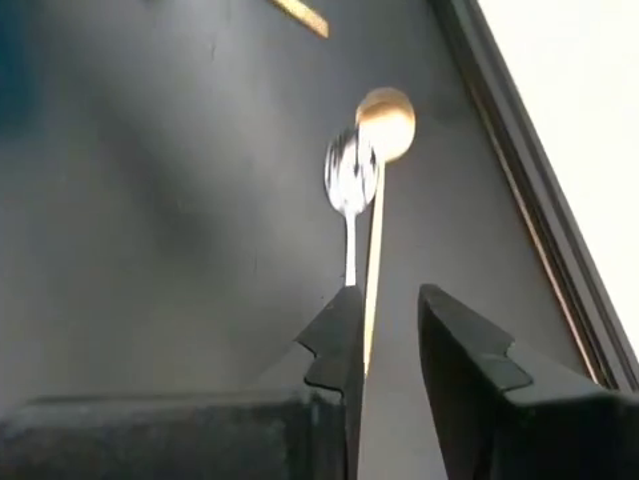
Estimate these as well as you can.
(1) Estimate the distance between the camera and the wooden spoon @ [377, 187].
Solution: 28.8 centimeters
(2) i need the depth for the silver spoon @ [348, 187]
Solution: 28.7 centimeters
(3) what is distance of the point at [236, 190] to the camera
Solution: 28.4 centimeters
(4) what depth is the point at [237, 127] at
Solution: 29.1 centimeters
(5) Report the depth value at the point at [382, 436].
Solution: 26.4 centimeters
(6) Which is closer to where the photo was taken from, the point at [280, 403] or the point at [131, 372]?
Solution: the point at [280, 403]
